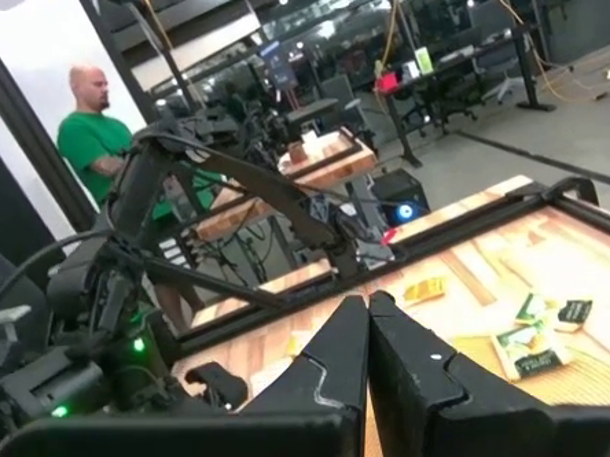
For the yellow tea packet seen at (529,347), the width is 6.5 centimetres.
